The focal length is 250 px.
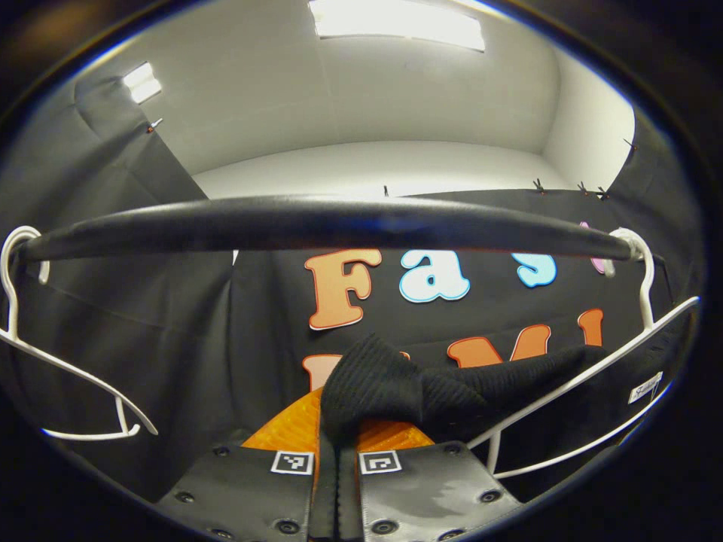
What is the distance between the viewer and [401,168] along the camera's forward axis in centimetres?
157.9

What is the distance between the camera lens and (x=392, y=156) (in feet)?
5.384

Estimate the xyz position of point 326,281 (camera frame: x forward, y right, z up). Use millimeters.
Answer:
(844, -123, -41)

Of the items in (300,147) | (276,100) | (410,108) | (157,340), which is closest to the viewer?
(157,340)

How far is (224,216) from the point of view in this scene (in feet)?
0.215

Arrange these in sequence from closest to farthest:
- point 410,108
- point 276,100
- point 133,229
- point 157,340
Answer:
point 133,229 < point 157,340 < point 276,100 < point 410,108

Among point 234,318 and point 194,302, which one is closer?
point 194,302

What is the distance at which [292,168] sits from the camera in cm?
158.3

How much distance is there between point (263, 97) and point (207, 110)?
1.549 feet

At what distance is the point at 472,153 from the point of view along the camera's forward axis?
67.63 inches

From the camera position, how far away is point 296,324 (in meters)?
0.782

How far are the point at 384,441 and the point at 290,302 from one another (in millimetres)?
798

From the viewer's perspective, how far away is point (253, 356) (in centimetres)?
73.6

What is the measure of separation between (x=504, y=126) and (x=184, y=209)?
2556 millimetres

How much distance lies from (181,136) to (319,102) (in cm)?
121.4

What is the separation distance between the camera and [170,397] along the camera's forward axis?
406 millimetres

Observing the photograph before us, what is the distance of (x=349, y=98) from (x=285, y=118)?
0.531 metres

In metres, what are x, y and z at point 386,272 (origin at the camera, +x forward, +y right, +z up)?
(0.823, 0.087, -0.007)

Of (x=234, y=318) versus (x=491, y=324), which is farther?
(x=234, y=318)

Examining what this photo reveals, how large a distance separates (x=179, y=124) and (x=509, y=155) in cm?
296.1

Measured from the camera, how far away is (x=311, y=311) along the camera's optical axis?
79.2cm

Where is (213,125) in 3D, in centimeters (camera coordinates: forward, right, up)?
(131.2, -114.1, 135.0)

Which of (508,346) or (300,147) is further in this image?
(300,147)
